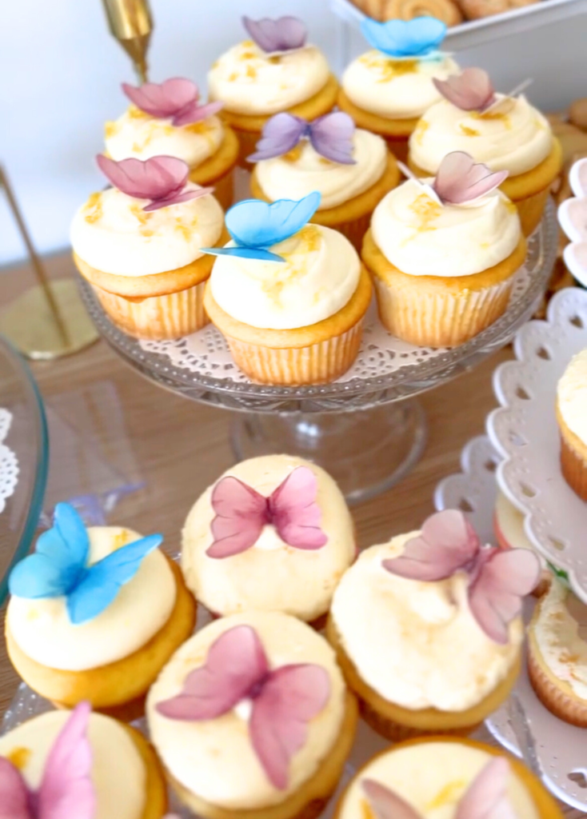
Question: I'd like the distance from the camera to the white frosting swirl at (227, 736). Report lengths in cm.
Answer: About 35.2 centimeters.

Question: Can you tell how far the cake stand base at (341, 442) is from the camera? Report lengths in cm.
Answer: Close to 64.1 centimeters.

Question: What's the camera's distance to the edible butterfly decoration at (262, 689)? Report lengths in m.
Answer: Estimated at 0.353 meters.

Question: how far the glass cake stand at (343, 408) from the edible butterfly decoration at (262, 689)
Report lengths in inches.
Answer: 6.4 inches

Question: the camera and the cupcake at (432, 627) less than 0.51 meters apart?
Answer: yep

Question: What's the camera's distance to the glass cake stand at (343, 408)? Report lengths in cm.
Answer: That's 48.8 centimeters.

